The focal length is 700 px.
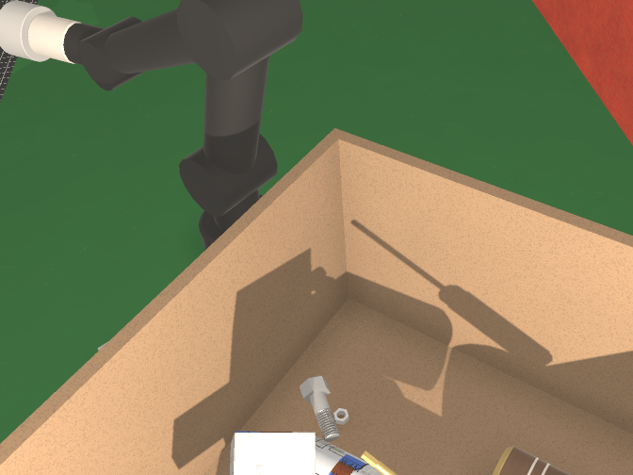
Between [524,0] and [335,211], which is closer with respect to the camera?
[335,211]

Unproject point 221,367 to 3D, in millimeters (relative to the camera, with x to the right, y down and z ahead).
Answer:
(-79, 108, 585)

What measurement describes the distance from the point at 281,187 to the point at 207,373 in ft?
0.53

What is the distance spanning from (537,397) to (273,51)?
1.322ft

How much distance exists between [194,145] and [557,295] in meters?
0.58

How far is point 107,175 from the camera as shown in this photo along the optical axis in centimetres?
94.4

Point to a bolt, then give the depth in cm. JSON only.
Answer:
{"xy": [317, 398], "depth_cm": 51.2}

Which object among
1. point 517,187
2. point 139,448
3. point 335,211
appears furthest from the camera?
point 517,187

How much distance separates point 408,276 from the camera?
0.67 metres

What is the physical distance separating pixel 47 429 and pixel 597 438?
46.5cm

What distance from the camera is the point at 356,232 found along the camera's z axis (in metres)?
0.68

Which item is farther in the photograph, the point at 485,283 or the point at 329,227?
the point at 329,227

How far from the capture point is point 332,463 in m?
0.47

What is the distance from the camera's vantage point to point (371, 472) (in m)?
0.47

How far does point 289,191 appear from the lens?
0.57 m

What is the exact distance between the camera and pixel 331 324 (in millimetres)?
737

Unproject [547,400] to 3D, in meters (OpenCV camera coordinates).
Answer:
(0.220, 0.155, 0.654)

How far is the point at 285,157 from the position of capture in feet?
3.10
